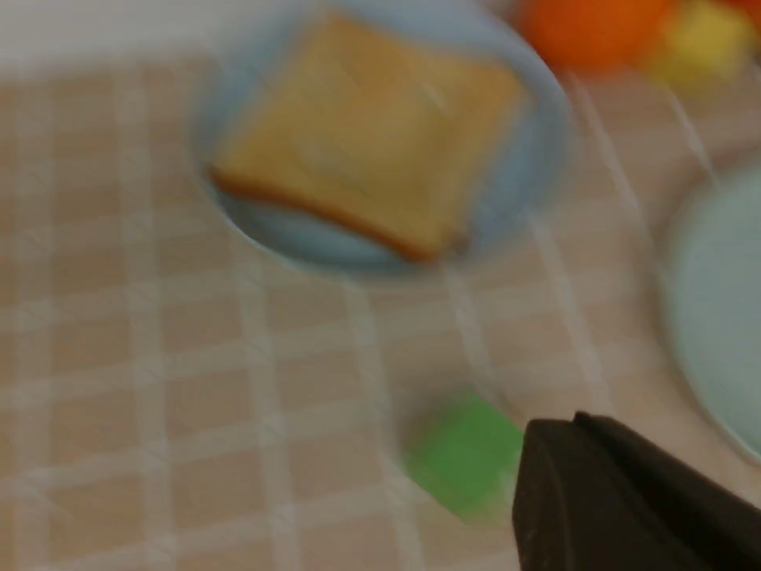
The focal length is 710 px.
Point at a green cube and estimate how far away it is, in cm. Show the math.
Pixel: (463, 456)
Edges: (435, 499), (505, 417)
Size in pixels = sqrt((505 - 435)^2 + (499 - 417)^2) = 108 px
Actual size ≈ 4.5 cm
Distance = focal length * actual size / size in pixels = 710 * 4.5 / 108 = 29.6 cm
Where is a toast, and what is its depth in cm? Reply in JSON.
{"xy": [369, 135], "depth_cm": 37.8}
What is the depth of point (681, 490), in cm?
9.4
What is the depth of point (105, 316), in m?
0.352
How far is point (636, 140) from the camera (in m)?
0.417
